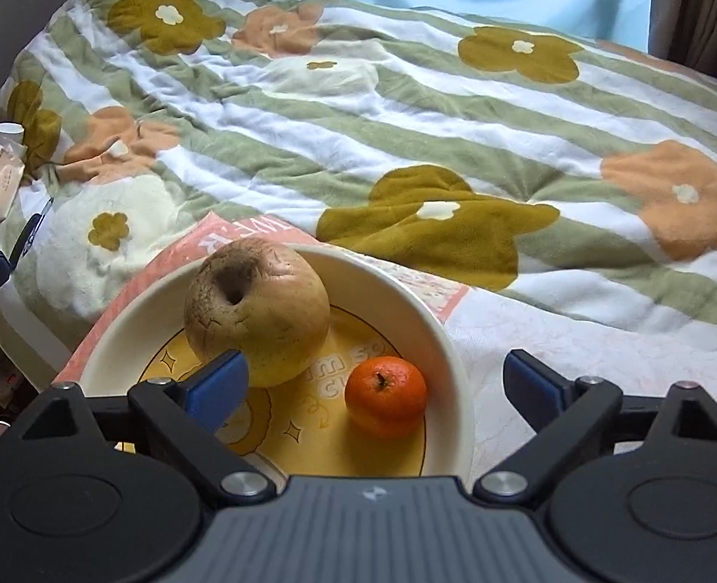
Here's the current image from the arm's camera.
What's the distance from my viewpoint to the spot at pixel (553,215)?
523 millimetres

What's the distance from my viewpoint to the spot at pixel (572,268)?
494 millimetres

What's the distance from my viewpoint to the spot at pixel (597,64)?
736 millimetres

